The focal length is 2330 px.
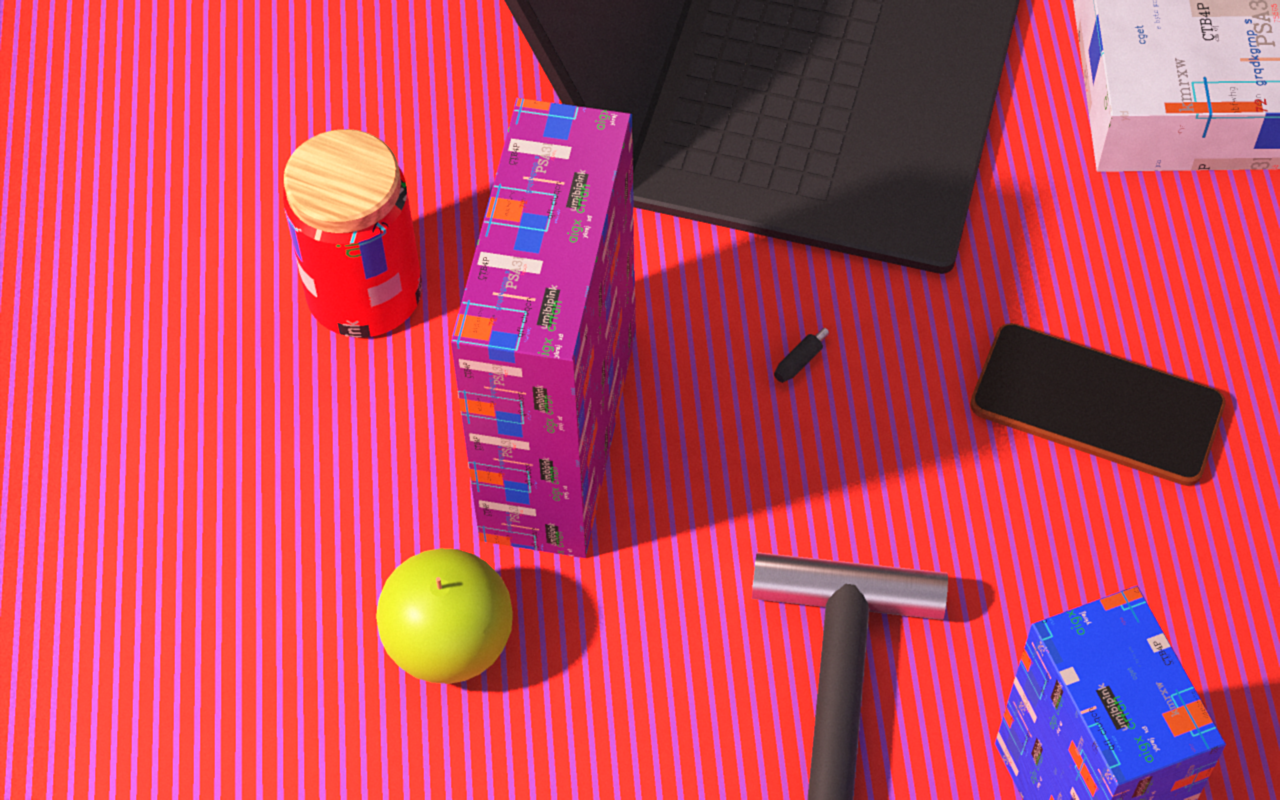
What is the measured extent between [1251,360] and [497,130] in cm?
50.3

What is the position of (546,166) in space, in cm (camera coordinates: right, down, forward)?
(-5.0, -12.4, 124.4)

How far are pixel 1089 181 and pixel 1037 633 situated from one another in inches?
17.05

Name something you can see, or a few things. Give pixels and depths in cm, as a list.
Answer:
- phone [1098,404]: 140.9 cm

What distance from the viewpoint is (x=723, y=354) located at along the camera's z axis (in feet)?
4.722

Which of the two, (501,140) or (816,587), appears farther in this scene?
(501,140)

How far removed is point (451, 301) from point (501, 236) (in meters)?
0.246

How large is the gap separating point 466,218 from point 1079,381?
400 mm

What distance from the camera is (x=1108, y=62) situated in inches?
58.30

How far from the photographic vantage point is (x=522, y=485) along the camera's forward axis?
130.4cm

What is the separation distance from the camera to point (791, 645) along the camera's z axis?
1337mm

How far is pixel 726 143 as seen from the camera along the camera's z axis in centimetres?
150.8

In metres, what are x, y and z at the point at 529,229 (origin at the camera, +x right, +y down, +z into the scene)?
(-0.058, -0.089, 1.223)

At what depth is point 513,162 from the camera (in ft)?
4.086

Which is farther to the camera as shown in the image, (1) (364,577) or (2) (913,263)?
(2) (913,263)

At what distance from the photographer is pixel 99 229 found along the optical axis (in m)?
1.493

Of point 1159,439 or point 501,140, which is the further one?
point 501,140

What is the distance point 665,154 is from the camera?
1.504 metres
